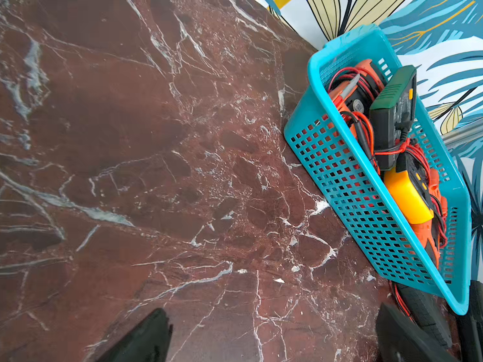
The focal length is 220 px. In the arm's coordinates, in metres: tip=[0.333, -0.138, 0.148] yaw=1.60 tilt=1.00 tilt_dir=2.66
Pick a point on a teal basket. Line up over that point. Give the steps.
Teal basket: at (320, 139)
Going straight down, the gripper lands at: (185, 297)
Offset right in the picture ≈ 0.116 m
Offset up in the picture ≈ 0.161 m
Picture right, in the arm's axes = (cos(yaw), sin(yaw)) = (cos(1.60), sin(1.60)) = (-0.029, 1.000)
Picture up, in the arm's axes = (-sin(yaw), cos(yaw)) = (-1.000, -0.029)
Move = offset right × picture right + offset up × picture up = 0.116 × (-0.029, 1.000) + 0.161 × (-1.000, -0.029) = (-0.164, 0.111) m
Goal = tip + move = (0.333, -0.138) + (-0.164, 0.111) = (0.169, -0.027) m
Length of the move = √((-0.164)² + 0.111²) = 0.198 m
Already lined up (within 0.02 m)? 0.198 ≥ 0.02, so no
